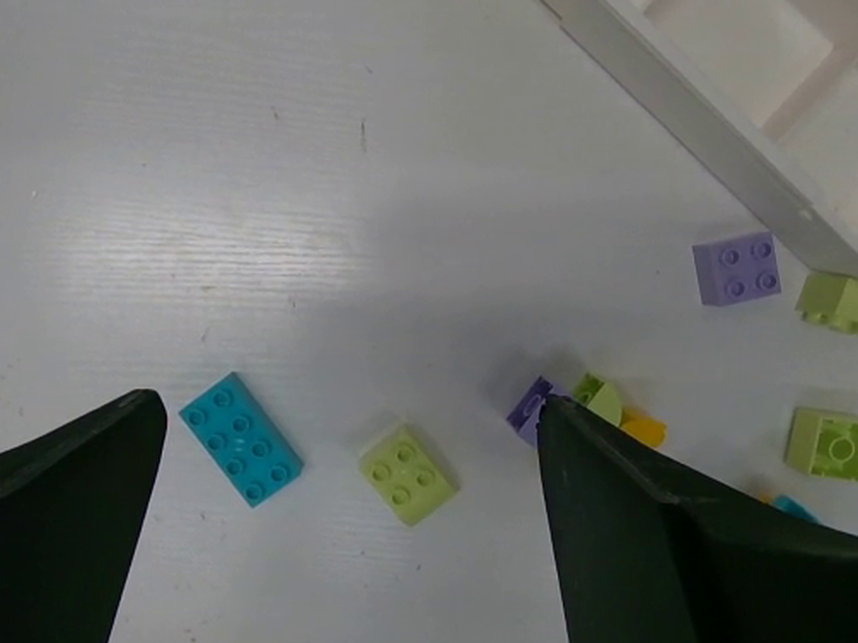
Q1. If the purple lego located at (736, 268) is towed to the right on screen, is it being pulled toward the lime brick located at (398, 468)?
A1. no

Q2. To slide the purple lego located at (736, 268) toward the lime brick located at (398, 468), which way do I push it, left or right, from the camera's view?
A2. left

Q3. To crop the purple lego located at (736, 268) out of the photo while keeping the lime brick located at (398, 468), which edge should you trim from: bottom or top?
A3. top

